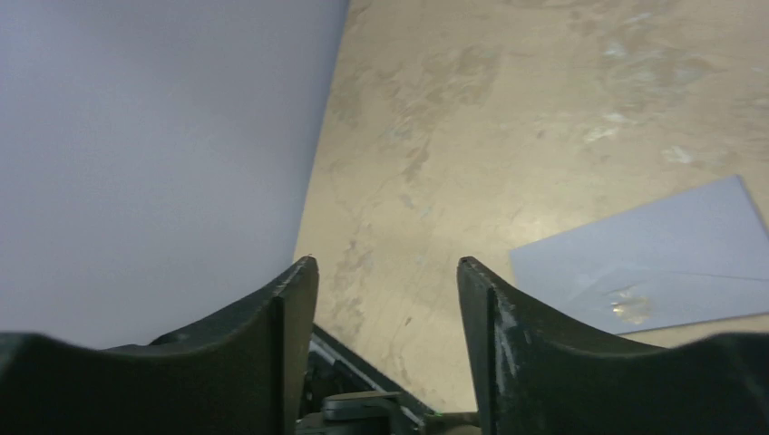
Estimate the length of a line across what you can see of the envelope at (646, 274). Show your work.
True size ≈ 10.8 cm
Endpoints: (626, 212), (664, 326)
Size in pixels = √((664 - 626)² + (326 - 212)²) = 120 px
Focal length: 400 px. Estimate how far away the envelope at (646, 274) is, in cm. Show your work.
Depth = focal length × true size / size in pixels = 400 × 10.8 / 120 = 36.0 cm
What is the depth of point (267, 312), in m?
0.11
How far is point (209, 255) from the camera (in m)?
0.75
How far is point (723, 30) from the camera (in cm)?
34.1
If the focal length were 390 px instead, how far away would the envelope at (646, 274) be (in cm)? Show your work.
Depth = focal length × true size / size in pixels = 390 × 10.8 / 120 = 35.1 cm
